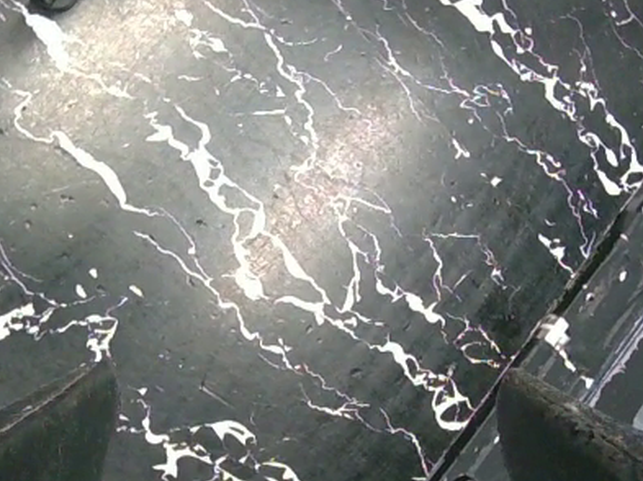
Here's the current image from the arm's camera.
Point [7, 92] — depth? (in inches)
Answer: Around 13 inches.
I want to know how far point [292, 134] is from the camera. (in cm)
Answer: Depth: 37 centimeters.
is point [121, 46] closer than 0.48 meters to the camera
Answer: yes
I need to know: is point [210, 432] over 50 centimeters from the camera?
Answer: no
